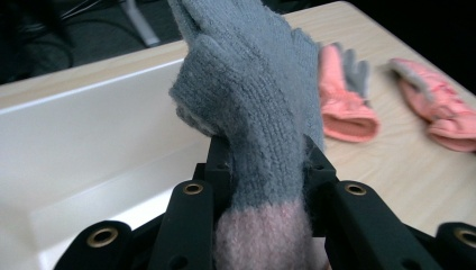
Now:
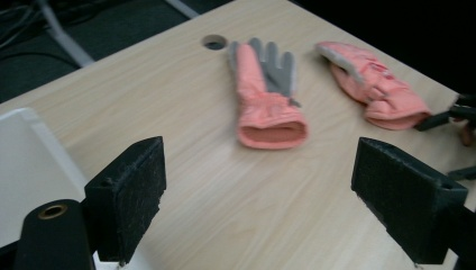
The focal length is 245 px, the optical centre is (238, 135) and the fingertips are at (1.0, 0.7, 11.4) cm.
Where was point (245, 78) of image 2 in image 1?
[328, 74]
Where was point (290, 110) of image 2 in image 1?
[366, 109]
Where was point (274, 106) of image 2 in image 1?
[353, 102]
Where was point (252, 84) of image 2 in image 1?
[333, 81]
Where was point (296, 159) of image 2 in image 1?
[361, 153]
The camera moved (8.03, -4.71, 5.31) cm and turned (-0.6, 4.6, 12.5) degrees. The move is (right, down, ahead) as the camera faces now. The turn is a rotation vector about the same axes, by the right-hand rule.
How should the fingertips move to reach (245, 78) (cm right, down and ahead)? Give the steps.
Same point in image 1: (328, 74)
Lens distortion: small
Without the rotation = (328, 74) rotated by (0.6, -4.6, -12.5) degrees = (292, 57)
Shift in x = 292 - 245 = 47 px
Pixels from centre = 292 - 238 = 54 px
Depth = (focal length × move right - pixels from centre × move ahead) / shift = (245 × 8.03 - 54 × 5.31) / 47 = (1967.35 - 286.74) / 47 = 1680.61 / 47 = 35.8 cm
Right of the camera = (x - centre x) × depth / focal length = (245 - 238) × 35.8 / 245 = 1.0 cm
Down from the camera = (y - centre y) × depth / focal length = (78 - 135) × 35.8 / 245 = -8.3 cm
From the fingertips = (right, down, depth) - fingertips = (1.0, -8.3, 35.8) - (1.0, 0.7, 11.4) = (0.0, -9.0, 24.4) cm
Would the fingertips close on that exact spot? no
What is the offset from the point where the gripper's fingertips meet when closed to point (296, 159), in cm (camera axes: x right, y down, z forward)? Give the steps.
Same point in image 1: (361, 153)
Lens distortion: small
Without the rotation = (361, 153) rotated by (0.6, -4.6, -12.5) degrees = (338, 126)
Shift in x = 338 - 296 = 42 px
Pixels from centre = 338 - 238 = 100 px
Depth = (focal length × move right - pixels from centre × move ahead) / shift = (245 × 8.03 - 100 × 5.31) / 42 = (1967.35 - 531) / 42 = 1436.35 / 42 = 34.2 cm
Right of the camera ≈ 8.3 cm
Down from the camera ≈ 3.4 cm
From the fingertips = (right, down, depth) - fingertips = (8.3, 3.4, 34.2) - (1.0, 0.7, 11.4) = (7.3, 2.7, 22.8) cm
Would the fingertips close on that exact spot? no
